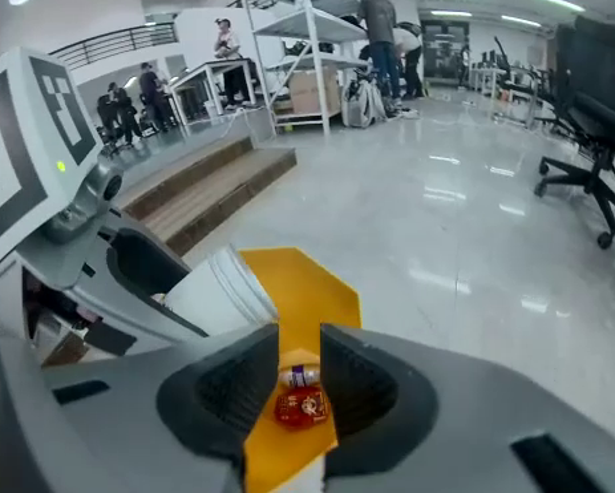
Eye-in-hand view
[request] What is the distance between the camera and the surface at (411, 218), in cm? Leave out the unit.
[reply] 64.3
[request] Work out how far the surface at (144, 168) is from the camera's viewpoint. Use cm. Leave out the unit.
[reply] 93.6
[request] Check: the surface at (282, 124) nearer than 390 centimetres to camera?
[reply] Yes.
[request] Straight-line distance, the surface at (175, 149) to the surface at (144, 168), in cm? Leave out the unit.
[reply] 24.2
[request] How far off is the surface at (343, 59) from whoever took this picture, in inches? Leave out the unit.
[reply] 53.2
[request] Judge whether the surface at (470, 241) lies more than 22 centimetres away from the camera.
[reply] Yes.
